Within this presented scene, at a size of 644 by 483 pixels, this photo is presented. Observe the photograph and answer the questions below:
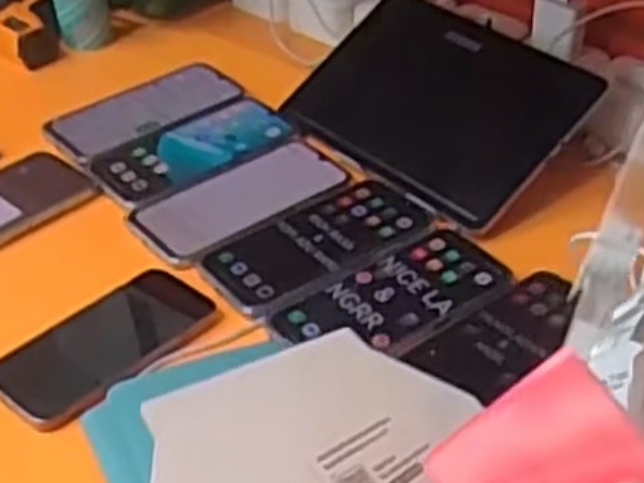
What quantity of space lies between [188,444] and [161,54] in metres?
0.694

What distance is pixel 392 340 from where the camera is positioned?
67.9 cm

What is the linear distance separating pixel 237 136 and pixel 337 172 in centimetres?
10.2

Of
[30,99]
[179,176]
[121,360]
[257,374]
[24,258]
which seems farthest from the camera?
[30,99]

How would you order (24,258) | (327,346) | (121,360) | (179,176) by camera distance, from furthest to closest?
(179,176) > (24,258) > (121,360) > (327,346)

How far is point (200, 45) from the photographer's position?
1027 millimetres

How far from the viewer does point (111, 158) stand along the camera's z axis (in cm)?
87.0

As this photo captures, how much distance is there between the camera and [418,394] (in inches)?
19.79

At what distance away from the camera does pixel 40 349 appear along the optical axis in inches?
27.00

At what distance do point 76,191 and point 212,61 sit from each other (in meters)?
0.226

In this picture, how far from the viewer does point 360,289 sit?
2.357 ft

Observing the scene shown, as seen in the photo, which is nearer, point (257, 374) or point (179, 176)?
point (257, 374)

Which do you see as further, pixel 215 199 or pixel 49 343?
pixel 215 199

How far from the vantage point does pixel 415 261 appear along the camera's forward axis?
740 mm

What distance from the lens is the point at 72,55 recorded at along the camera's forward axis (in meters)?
1.029

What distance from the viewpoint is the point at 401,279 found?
726 mm

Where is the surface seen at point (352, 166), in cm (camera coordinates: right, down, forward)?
(2.5, -6.2, 84.4)

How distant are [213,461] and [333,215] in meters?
0.425

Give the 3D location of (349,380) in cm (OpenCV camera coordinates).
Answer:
(1.3, 6.5, 47.7)

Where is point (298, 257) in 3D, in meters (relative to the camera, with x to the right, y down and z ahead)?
(-0.017, 0.012, 0.752)

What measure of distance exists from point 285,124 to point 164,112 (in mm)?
111

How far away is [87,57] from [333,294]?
441 millimetres

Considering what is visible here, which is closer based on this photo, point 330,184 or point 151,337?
point 151,337
